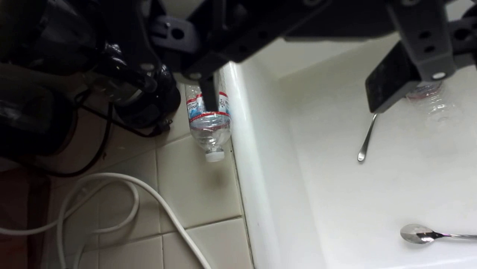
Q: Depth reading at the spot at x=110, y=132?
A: Somewhere near 52.7 cm.
